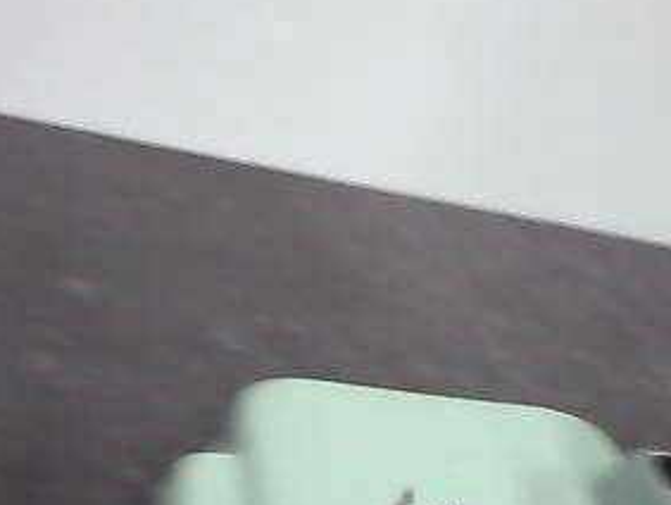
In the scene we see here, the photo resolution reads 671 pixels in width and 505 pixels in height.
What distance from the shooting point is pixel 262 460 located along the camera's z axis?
378mm

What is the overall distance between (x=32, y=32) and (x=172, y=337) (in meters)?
0.252

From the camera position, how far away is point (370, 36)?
2.492ft

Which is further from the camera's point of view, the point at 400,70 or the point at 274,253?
the point at 400,70

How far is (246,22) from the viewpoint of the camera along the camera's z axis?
2.413 ft

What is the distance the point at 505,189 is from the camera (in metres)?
0.849

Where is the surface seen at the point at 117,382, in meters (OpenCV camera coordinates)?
(-0.104, 0.063, 0.528)

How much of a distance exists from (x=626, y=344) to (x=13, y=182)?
0.405 metres

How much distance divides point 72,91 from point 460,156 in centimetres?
28.4

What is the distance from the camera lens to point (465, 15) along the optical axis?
76.7 cm

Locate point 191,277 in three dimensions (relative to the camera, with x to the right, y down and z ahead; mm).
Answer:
(-82, 15, 630)

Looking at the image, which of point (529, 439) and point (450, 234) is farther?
point (450, 234)

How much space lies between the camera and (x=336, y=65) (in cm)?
76.6

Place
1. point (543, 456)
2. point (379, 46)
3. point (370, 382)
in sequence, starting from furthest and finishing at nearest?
1. point (379, 46)
2. point (370, 382)
3. point (543, 456)

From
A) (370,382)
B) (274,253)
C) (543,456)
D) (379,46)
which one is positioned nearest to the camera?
(543,456)

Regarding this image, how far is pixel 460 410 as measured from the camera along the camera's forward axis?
43.4cm

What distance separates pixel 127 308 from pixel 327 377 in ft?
0.368

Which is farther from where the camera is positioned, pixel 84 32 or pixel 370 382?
pixel 84 32

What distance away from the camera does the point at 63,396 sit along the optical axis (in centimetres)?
50.8

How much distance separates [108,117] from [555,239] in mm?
347

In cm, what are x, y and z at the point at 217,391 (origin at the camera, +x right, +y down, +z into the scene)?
(-5.9, 7.0, 54.4)

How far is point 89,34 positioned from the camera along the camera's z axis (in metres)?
0.719

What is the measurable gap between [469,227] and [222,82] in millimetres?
210
